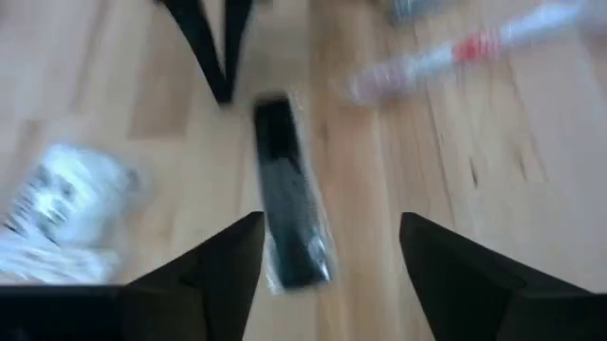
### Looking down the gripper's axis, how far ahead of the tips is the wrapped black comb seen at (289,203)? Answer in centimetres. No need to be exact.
about 7 centimetres

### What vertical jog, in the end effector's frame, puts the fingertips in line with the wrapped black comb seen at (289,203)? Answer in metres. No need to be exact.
0.03 metres down

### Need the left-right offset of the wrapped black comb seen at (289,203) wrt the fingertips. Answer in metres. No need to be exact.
0.02 metres left

